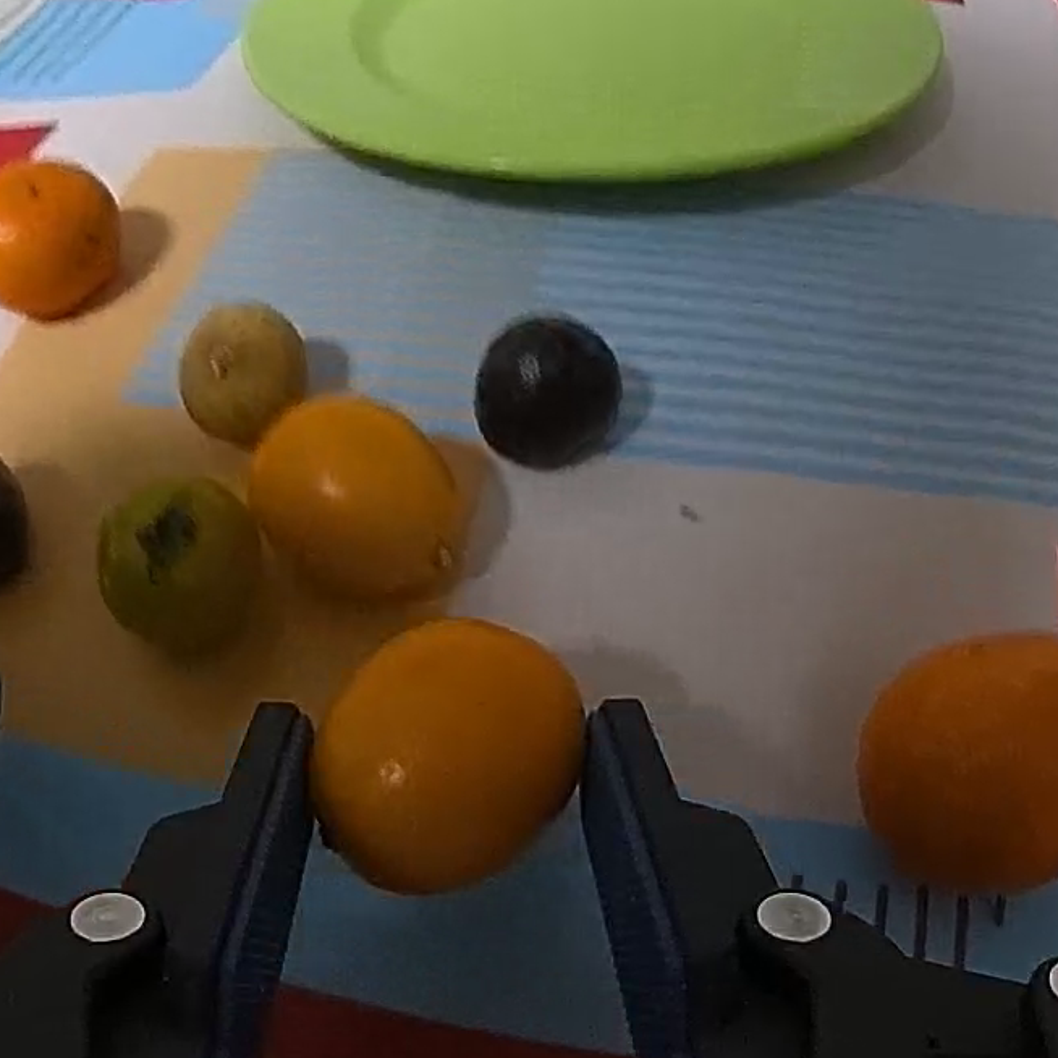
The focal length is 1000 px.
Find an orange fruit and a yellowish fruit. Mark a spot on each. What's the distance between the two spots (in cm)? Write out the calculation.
Orange fruit: pixel (445, 753), depth ~ 10.4 cm
Yellowish fruit: pixel (243, 366), depth ~ 18.5 cm
Difference across the image ~ 6.2 cm
Depth difference = 18.5 - 10.4 = 8.1 cm
Straight-line distance = sqrt(difference across the image**2 + depth difference**2) = sqrt(6.2**2 + 8.1**2) = 10.2 cm
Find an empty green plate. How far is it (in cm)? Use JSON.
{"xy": [594, 38], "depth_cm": 29.3}
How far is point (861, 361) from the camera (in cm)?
19.7
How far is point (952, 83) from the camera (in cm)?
27.1
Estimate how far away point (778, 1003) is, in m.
0.067
